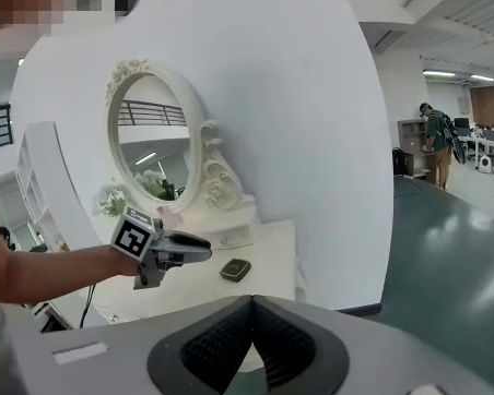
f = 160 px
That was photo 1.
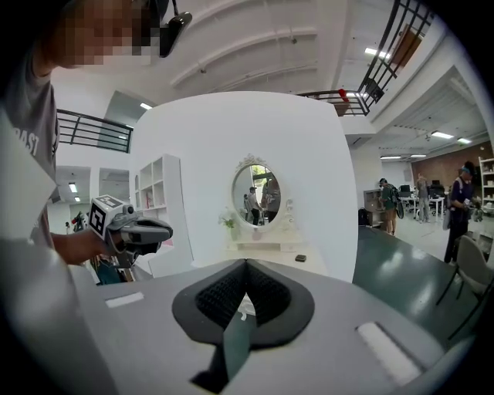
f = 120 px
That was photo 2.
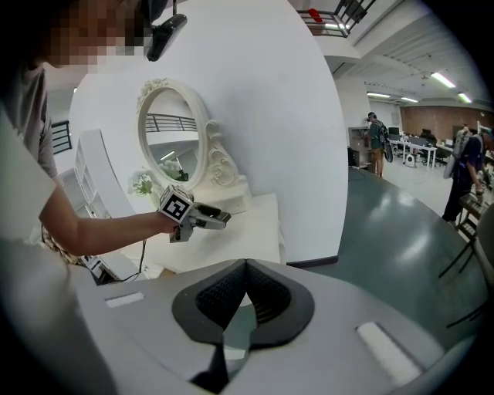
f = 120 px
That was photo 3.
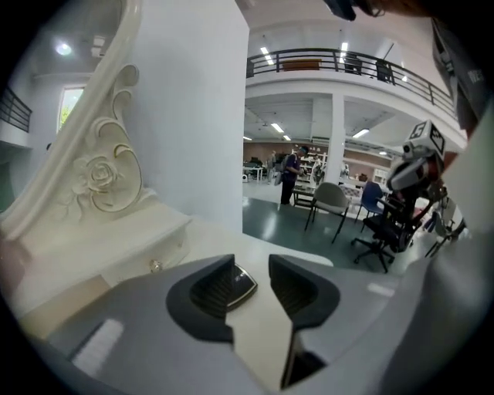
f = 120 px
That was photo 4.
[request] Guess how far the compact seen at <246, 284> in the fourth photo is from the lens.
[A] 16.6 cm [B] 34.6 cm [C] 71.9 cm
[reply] [A]
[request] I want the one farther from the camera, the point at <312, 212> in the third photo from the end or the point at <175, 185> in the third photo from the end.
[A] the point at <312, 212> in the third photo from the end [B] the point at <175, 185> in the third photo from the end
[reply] [B]
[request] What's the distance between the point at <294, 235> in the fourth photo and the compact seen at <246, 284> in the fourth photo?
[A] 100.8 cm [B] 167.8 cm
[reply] [B]
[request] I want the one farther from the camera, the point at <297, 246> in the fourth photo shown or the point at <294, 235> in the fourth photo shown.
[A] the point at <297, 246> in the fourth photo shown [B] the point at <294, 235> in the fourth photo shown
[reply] [B]
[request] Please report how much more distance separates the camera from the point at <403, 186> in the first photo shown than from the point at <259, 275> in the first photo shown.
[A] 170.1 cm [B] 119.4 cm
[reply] [A]
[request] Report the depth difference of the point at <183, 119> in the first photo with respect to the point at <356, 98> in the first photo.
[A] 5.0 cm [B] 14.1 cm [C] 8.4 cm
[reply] [B]
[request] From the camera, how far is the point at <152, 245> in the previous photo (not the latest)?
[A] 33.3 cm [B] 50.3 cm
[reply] [B]
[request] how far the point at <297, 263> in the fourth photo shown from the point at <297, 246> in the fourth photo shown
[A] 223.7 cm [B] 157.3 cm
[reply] [B]
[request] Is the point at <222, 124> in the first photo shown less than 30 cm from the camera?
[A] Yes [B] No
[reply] [B]
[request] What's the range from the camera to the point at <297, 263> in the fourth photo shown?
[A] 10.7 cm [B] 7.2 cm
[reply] [B]
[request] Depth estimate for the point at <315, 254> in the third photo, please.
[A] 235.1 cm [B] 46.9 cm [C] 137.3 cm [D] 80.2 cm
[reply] [D]
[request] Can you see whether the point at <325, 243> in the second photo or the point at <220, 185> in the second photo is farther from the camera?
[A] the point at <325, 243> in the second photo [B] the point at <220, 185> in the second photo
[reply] [B]
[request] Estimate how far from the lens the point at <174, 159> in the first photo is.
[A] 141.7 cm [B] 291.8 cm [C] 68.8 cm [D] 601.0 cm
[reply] [C]
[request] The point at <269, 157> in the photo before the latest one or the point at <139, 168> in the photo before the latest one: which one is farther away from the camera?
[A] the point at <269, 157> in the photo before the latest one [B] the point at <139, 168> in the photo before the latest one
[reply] [B]
